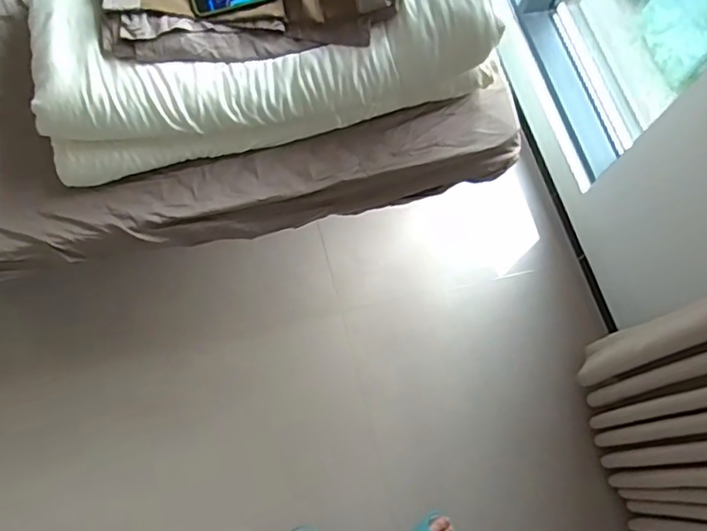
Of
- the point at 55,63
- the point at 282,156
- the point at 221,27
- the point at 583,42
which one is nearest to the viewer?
the point at 55,63

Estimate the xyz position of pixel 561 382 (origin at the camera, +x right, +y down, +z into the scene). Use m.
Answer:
(0.536, 0.308, 1.541)

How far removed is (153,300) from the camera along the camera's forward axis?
5.696 ft

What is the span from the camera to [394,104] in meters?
1.12

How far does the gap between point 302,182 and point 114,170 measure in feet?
1.22

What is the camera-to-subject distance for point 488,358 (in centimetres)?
157.5

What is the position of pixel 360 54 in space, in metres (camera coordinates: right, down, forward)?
(0.009, -0.390, 1.055)

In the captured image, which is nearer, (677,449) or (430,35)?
(430,35)

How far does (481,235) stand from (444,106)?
59.48 inches

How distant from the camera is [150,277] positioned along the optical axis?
5.689 ft

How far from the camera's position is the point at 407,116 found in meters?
1.19

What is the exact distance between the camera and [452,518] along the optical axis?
59.28 inches

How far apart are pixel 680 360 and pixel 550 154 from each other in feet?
2.27

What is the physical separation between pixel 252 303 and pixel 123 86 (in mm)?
871

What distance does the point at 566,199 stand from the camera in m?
1.71

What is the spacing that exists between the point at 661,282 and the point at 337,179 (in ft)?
2.92

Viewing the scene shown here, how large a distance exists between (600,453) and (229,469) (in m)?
0.99

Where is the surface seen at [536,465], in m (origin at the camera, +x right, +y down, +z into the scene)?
(0.469, 0.525, 1.523)

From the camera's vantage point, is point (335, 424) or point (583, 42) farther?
point (583, 42)

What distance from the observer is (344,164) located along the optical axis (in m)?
1.15

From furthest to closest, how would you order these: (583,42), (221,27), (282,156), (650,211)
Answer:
(583,42), (650,211), (282,156), (221,27)

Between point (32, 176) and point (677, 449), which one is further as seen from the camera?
point (677, 449)

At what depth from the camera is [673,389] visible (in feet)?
4.46
